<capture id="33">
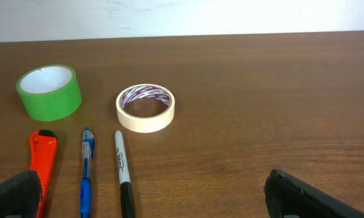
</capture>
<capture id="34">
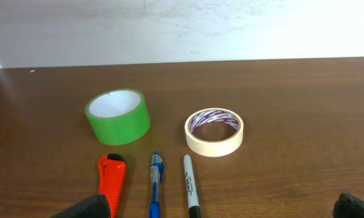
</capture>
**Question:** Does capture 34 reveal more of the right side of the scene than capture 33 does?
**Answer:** No

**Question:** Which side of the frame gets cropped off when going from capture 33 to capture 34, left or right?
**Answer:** Right

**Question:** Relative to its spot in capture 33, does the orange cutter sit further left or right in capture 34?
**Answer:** Right

